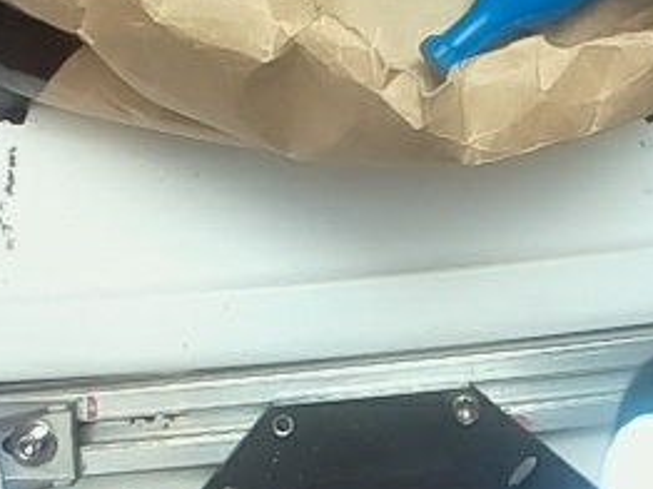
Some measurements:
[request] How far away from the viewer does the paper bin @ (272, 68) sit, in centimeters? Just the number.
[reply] 19.2
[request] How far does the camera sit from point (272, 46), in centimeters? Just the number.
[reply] 18.6
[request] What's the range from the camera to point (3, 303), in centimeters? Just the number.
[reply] 30.5
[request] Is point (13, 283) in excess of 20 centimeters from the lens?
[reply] yes
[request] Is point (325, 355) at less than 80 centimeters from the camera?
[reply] yes
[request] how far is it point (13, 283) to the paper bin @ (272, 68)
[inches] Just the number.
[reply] 6.5
